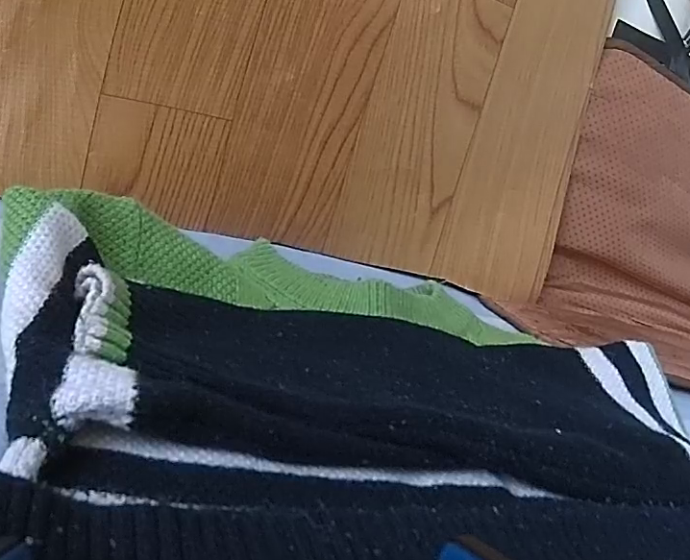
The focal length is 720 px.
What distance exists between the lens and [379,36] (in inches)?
19.40

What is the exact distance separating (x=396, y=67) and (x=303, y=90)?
7.2cm

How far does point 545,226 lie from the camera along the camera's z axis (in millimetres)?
594

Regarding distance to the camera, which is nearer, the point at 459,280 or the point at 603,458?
the point at 603,458

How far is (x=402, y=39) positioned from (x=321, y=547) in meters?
0.42

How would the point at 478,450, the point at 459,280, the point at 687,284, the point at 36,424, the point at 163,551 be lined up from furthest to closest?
the point at 687,284 → the point at 459,280 → the point at 478,450 → the point at 36,424 → the point at 163,551

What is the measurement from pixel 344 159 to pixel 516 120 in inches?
5.80

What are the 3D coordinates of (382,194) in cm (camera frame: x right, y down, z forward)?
(2.9, -6.4, 54.0)

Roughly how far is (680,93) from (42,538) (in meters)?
0.66

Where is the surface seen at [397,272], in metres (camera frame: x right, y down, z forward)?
(0.041, -0.006, 0.563)

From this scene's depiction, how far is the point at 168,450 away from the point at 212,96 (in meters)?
0.30

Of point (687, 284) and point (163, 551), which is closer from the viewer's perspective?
point (163, 551)

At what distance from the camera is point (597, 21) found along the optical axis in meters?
0.55

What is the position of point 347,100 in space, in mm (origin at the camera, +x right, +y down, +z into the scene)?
(4, -127, 502)

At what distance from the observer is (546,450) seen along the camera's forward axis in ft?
0.92

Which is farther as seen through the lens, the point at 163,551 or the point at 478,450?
the point at 478,450

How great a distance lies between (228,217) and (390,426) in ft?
0.91

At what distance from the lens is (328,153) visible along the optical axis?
0.51 meters

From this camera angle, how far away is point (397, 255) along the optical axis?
56.2 centimetres

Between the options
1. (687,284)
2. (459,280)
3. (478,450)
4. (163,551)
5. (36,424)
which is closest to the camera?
(163,551)

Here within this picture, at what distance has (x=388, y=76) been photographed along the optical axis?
19.93 inches

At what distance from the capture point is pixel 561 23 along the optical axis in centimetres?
53.9

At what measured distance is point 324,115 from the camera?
500mm
